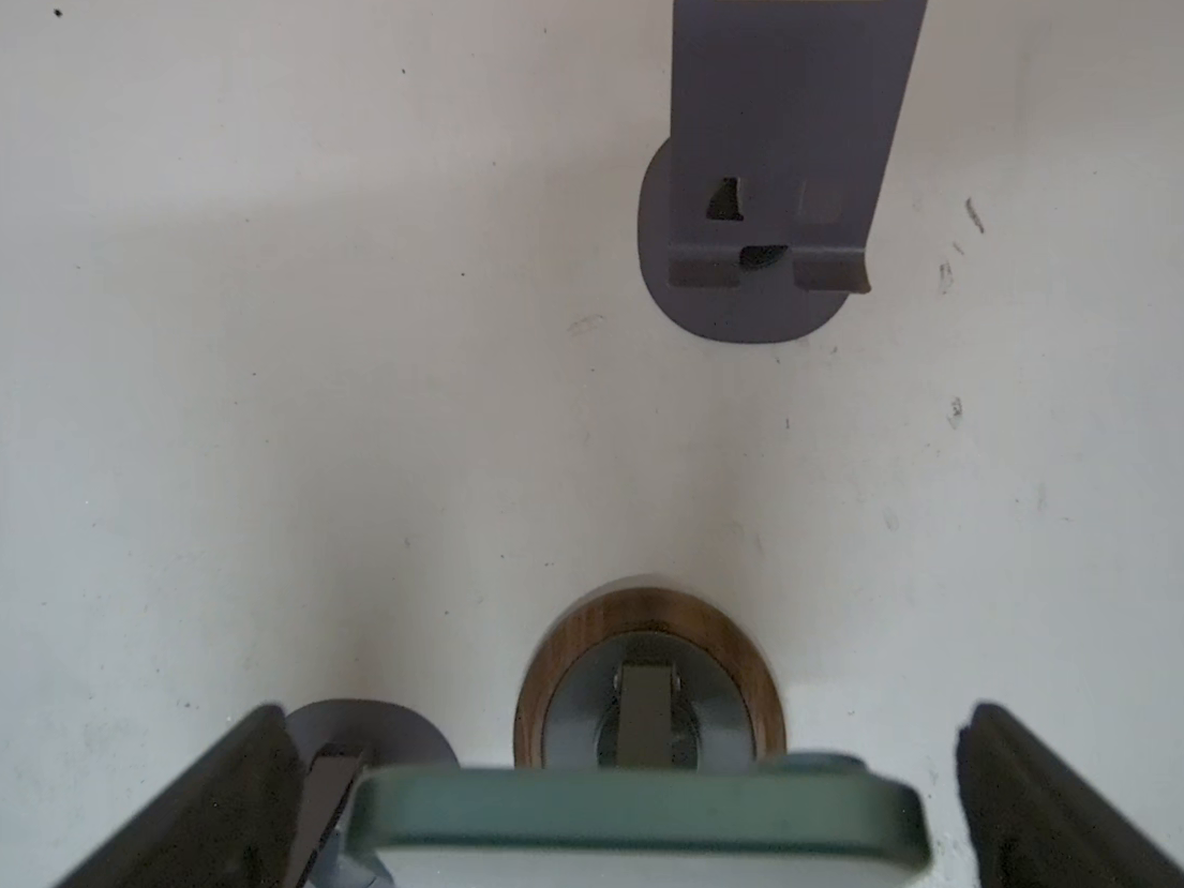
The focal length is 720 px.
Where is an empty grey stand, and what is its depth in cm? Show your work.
Location: (785, 134)
Endpoints: (670, 121), (887, 159)
Apparent size = √((887 - 670)² + (159 - 121)²) = 220 px
True size ≈ 5.8 cm
Distance = focal length · true size / apparent size = 720 · 5.8 / 220 = 19.0 cm
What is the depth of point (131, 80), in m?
0.288
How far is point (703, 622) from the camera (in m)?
0.248
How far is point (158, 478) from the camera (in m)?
0.270
